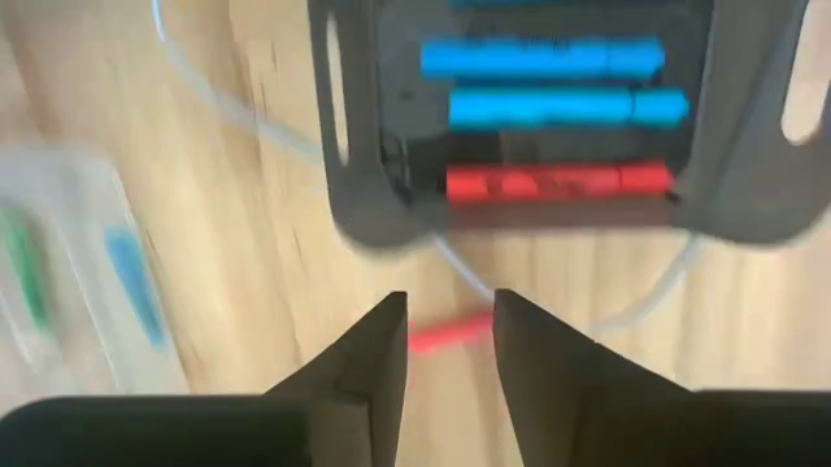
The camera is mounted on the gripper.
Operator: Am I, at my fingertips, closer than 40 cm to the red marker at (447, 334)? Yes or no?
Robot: yes
